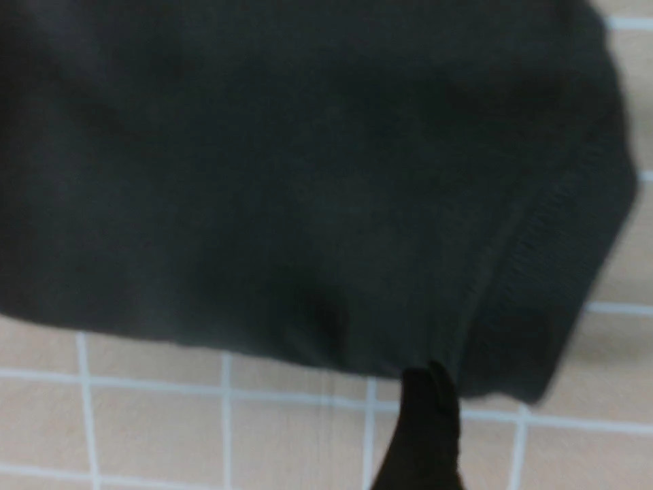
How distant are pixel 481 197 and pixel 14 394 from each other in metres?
0.172

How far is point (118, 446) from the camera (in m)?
0.221

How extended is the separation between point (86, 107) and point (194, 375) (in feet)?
0.300

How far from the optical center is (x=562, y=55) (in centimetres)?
16.3

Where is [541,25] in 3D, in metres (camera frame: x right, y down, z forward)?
(0.057, -0.058, 0.162)

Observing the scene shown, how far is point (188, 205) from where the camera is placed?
184 mm

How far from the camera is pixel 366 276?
0.595 ft

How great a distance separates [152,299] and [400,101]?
97mm

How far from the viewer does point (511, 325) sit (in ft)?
0.591

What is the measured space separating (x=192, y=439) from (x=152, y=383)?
24mm

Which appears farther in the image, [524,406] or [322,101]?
[524,406]

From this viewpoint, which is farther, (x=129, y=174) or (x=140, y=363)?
(x=140, y=363)

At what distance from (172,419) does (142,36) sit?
125 millimetres

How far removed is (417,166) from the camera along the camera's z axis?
6.81 inches

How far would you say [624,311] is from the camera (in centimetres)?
18.4

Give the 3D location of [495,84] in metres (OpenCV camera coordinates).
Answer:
(0.046, -0.043, 0.166)

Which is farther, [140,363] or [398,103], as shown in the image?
[140,363]

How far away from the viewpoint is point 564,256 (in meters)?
0.174

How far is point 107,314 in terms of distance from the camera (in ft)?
0.655

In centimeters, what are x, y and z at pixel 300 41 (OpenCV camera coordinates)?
(-0.7, -5.5, 16.9)

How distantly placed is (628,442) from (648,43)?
0.123 metres
